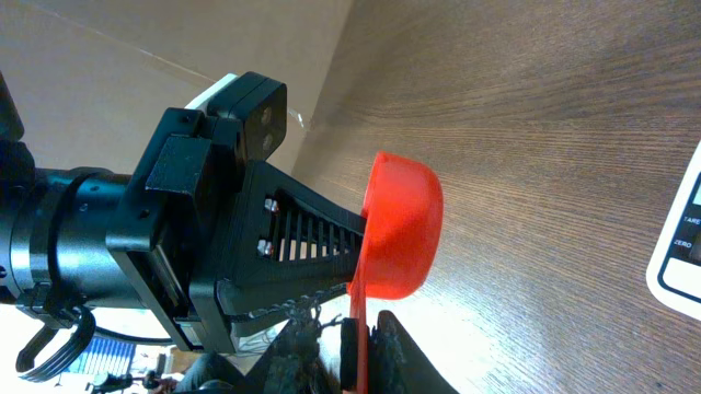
nearer item, the surface at x=191, y=246 vs the surface at x=622, y=358 = The surface at x=191, y=246
line length the surface at x=638, y=240 to the surface at x=563, y=32 = 16.9 centimetres
measured depth of the surface at x=644, y=254 = 17.9 centimetres
distant one of the surface at x=204, y=306, the surface at x=411, y=329 = The surface at x=411, y=329
more distant of the surface at x=638, y=240 / the surface at x=563, y=32 = The surface at x=563, y=32
measured distance the surface at x=411, y=329 to the surface at x=622, y=358 = 16.8 centimetres
